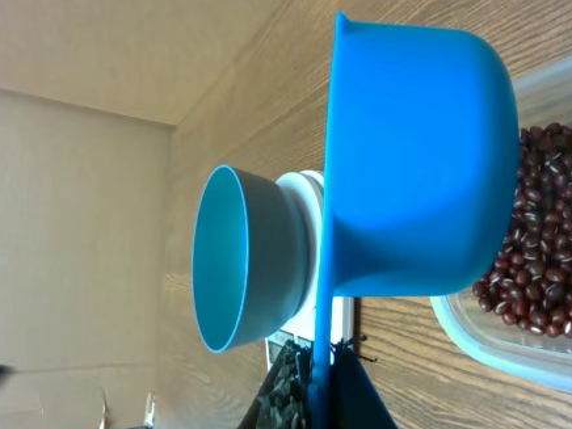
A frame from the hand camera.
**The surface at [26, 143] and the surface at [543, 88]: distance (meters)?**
Looks like 1.032 meters.

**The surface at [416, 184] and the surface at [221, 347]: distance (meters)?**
Looks like 0.342 meters.

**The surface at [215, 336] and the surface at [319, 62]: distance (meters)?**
Looks like 0.304 meters.

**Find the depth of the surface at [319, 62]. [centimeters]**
Depth: 46.3 centimeters.

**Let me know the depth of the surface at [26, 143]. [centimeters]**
About 95.4 centimeters.

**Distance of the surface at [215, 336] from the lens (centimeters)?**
The surface at [215, 336] sits about 41.2 centimeters away.

